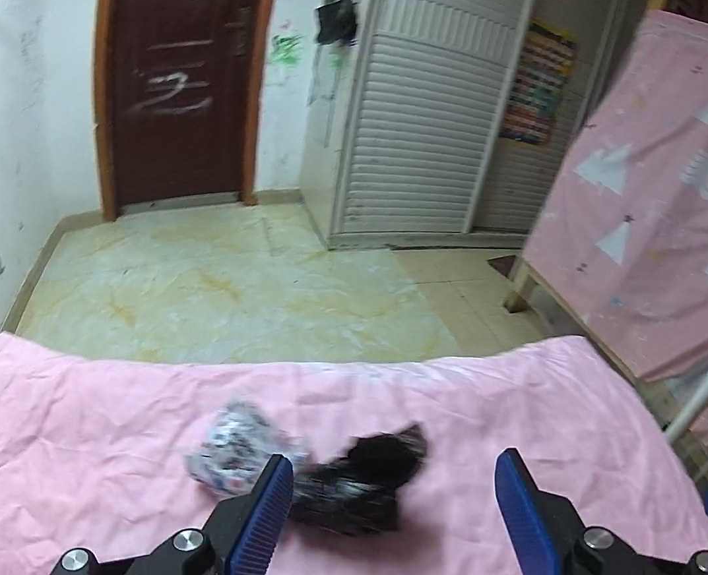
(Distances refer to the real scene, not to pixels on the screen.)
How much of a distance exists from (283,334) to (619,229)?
1.247m

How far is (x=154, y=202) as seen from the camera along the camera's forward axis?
2.123 meters

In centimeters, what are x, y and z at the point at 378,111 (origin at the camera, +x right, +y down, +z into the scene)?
(8.7, -75.3, 160.3)

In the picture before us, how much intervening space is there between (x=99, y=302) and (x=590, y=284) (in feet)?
6.260

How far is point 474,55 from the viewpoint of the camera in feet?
5.089

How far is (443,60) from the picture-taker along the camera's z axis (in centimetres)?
153.5

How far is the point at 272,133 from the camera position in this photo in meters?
2.116

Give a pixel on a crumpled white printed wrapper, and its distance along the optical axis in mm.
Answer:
(236,448), 186 mm

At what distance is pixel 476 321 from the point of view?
64.79 inches

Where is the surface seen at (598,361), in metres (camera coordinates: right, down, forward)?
(0.228, 0.062, 0.326)

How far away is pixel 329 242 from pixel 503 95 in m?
1.104

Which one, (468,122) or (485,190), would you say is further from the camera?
(485,190)

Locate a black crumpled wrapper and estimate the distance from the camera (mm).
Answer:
(361, 484), 164 mm

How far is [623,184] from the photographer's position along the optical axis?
1168mm

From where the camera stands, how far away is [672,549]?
16.4cm

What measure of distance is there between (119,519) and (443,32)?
6.042 ft

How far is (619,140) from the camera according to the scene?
1.177 meters

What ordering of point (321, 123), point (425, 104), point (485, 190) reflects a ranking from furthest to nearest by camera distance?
1. point (485, 190)
2. point (321, 123)
3. point (425, 104)

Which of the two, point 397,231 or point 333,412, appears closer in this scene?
point 333,412
